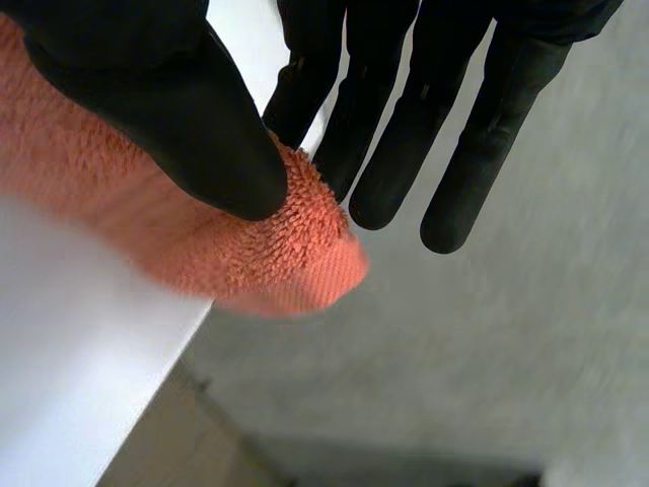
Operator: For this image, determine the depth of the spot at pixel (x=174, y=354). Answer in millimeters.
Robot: about 235mm
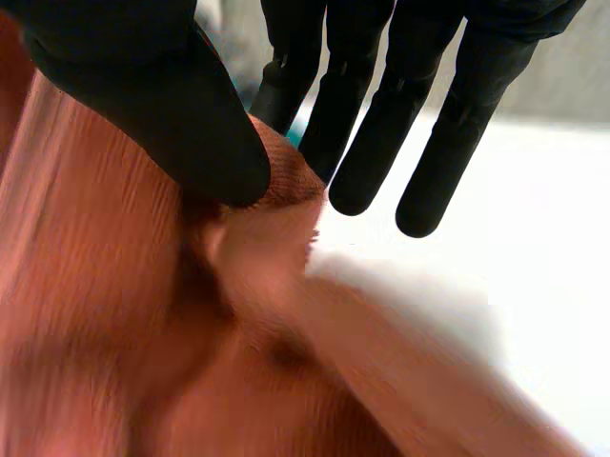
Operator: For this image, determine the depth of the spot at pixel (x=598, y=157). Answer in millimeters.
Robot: about 377mm
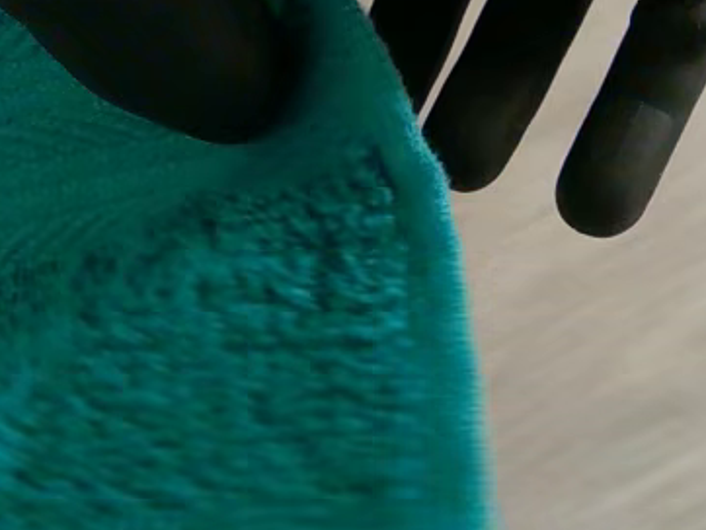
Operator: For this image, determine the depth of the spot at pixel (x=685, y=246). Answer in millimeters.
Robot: about 603mm
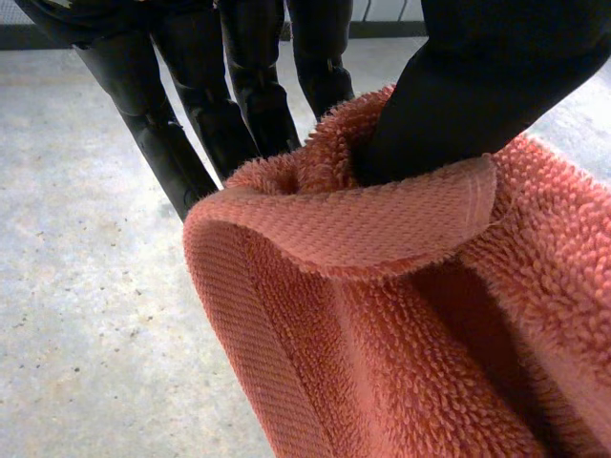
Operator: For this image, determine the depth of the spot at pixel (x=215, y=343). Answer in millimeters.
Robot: about 725mm
